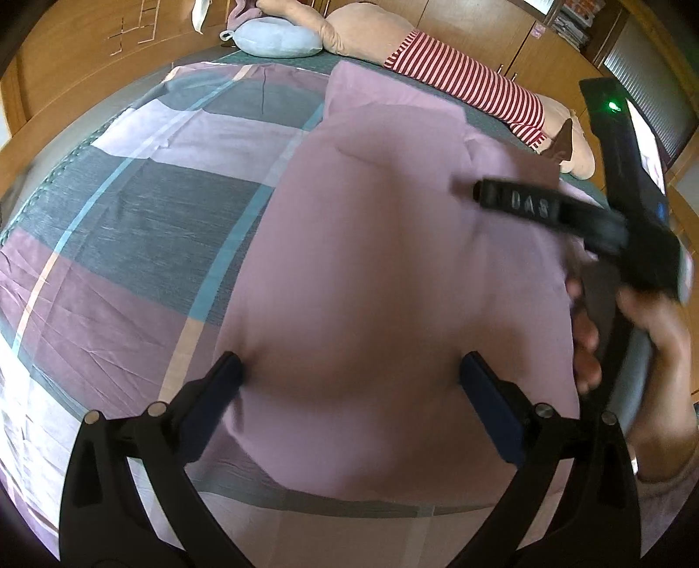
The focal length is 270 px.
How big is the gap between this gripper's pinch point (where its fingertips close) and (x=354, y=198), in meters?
0.076

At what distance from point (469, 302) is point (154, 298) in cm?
21.8

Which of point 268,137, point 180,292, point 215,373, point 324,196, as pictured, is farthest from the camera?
point 268,137

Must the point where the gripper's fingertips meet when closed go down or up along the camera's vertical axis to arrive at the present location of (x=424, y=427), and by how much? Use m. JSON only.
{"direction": "down", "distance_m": 0.031}

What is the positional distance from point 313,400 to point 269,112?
392mm

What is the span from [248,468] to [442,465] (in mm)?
120

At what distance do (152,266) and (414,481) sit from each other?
0.238 m

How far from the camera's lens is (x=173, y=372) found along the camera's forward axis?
0.496 feet

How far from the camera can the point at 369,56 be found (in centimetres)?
59.7

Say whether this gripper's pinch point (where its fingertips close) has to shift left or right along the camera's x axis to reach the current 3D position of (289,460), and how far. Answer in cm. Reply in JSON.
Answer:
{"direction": "left", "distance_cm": 2.6}

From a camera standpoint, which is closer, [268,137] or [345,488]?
[345,488]

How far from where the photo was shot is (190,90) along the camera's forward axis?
334 millimetres

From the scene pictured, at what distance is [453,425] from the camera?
10.4 cm

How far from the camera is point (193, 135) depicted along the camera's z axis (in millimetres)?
273

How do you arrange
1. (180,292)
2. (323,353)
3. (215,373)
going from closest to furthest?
1. (215,373)
2. (323,353)
3. (180,292)

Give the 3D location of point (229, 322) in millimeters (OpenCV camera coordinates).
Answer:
(-56, 20, 116)

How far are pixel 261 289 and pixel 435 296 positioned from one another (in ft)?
0.267

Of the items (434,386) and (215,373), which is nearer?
(215,373)

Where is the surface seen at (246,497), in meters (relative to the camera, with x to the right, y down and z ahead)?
(-0.067, 0.143, 0.122)

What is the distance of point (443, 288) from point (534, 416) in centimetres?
7.7

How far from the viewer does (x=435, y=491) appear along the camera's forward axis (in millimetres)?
94

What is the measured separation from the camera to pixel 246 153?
277 mm

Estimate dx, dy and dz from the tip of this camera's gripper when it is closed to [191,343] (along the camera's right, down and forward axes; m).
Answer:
(-0.113, 0.011, 0.035)

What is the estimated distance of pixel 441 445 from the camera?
0.329 ft

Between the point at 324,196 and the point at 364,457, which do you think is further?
the point at 324,196

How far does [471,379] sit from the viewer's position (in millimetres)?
98

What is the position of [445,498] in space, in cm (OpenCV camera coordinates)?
(4.8, 10.8, 9.4)
